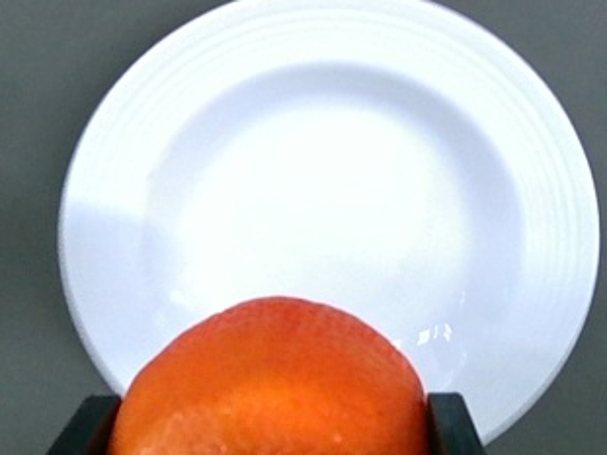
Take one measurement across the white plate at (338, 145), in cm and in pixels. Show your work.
True size ≈ 21.5 cm
Edge pixels: (70, 166), (598, 236)
Size in pixels = √((598 − 70)² + (236 − 166)²) = 533 px
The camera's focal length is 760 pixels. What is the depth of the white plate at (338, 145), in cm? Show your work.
Distance = focal length × true size / size in pixels = 760 × 21.5 / 533 = 30.7 cm
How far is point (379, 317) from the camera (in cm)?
33.3
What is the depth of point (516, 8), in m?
0.310
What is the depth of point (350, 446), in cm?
13.2
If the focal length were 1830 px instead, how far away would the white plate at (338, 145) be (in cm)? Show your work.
Distance = focal length × true size / size in pixels = 1830 × 21.5 / 533 = 73.8 cm
